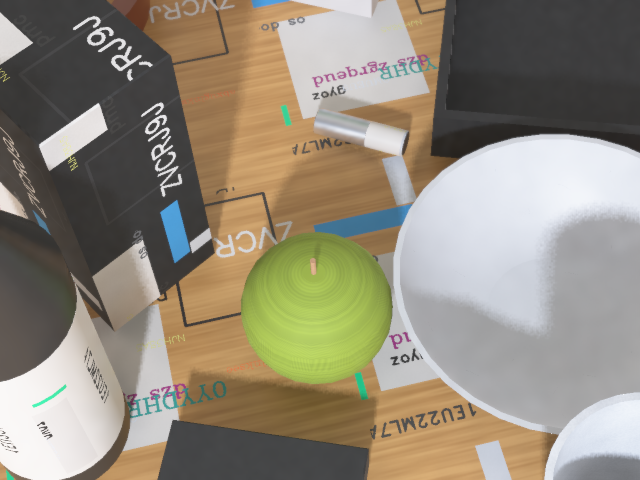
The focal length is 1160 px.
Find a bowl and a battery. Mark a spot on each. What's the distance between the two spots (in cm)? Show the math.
Bowl: at (527, 277), depth ~ 57.6 cm
Battery: at (361, 132), depth ~ 61.7 cm
Gap in the image plane ~ 11.1 cm
Depth gap = 61.7 - 57.6 = 4.1 cm
Straight-line distance = sqrt(gap in the image plane**2 + depth gap**2) = sqrt(11.1**2 + 4.1**2) = 11.8 cm
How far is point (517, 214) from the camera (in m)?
0.584
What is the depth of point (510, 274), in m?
0.578
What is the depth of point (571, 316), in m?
0.564
